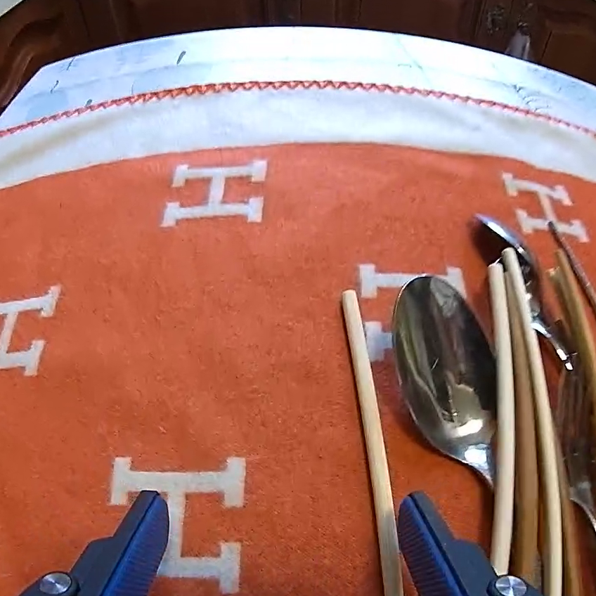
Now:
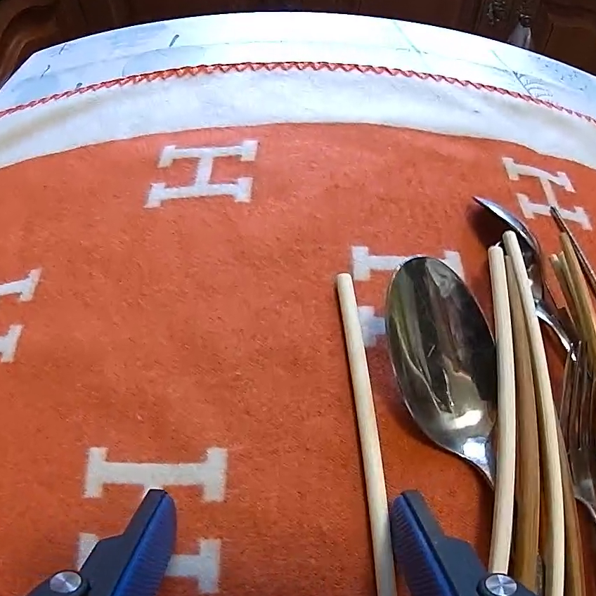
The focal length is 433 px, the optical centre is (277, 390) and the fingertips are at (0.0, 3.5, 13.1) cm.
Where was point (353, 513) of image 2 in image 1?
[363, 515]
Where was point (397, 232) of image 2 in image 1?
[401, 250]
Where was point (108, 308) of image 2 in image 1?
[127, 324]
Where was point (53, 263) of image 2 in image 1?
[72, 280]
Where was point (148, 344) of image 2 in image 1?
[167, 359]
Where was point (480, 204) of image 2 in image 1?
[479, 221]
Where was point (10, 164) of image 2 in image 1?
[23, 181]
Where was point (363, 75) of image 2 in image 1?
[366, 93]
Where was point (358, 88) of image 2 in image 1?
[362, 107]
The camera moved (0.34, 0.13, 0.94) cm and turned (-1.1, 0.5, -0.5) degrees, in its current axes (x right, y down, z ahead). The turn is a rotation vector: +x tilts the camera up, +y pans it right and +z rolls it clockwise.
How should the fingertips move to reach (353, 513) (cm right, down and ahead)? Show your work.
Same point in image 1: (363, 515)
Lens distortion: small
Corrected for the turn = (363, 515) rotated by (1.1, -0.5, 0.5) degrees = (358, 507)
Parallax in y = 507 - 513 = -6 px, too small to triangulate
Estimated depth ≈ 12.4 cm
Right of the camera ≈ 2.3 cm
Down from the camera ≈ 3.7 cm
From the fingertips = (right, down, depth) - fingertips = (2.3, 3.7, 12.4) - (0.0, 3.5, 13.1) = (2.3, 0.2, -0.7) cm
Would the fingertips close on that exact spot? maybe
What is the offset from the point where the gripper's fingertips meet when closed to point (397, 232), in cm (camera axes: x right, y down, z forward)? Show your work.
Same point in image 1: (401, 250)
Lens distortion: too large to triangulate
Estimated depth ≈ 16.2 cm
Right of the camera ≈ 4.8 cm
Down from the camera ≈ -6.4 cm
From the fingertips = (right, down, depth) - fingertips = (4.8, -6.4, 16.2) - (0.0, 3.5, 13.1) = (4.8, -9.9, 3.1) cm
Would the fingertips close on that exact spot? no
